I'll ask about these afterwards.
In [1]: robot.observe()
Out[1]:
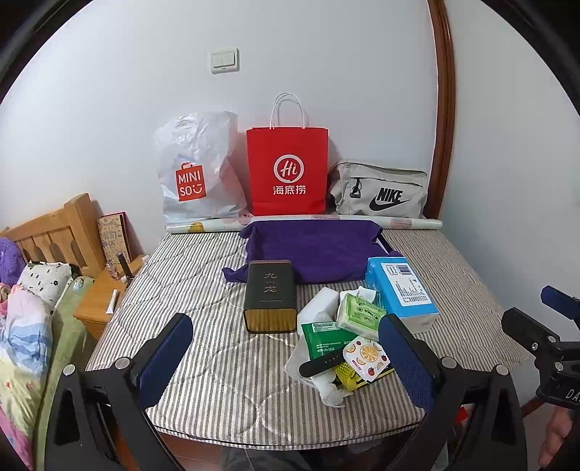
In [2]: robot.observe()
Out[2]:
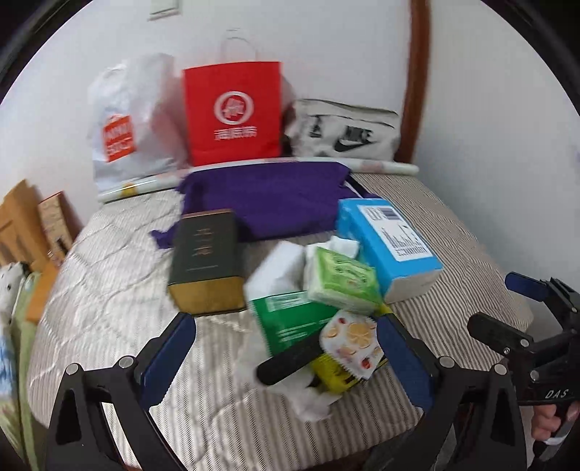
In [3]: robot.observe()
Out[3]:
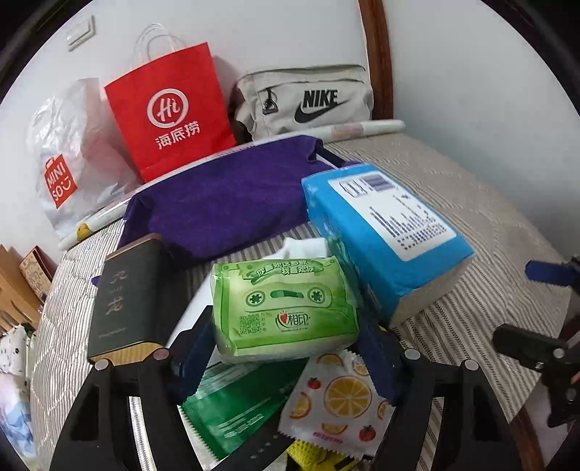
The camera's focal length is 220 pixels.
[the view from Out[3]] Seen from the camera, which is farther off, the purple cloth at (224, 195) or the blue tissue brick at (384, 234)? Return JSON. {"estimate": "purple cloth"}
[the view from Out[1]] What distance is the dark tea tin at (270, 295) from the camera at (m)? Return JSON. {"estimate_m": 0.332}
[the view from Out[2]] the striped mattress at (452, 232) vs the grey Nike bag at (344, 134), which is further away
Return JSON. {"estimate": "grey Nike bag"}
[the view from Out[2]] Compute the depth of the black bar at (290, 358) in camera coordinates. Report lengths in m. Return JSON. {"estimate_m": 0.172}
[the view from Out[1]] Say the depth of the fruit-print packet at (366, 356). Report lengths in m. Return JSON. {"estimate_m": 0.271}
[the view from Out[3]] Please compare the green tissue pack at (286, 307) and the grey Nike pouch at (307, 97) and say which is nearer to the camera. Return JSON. {"estimate": "green tissue pack"}
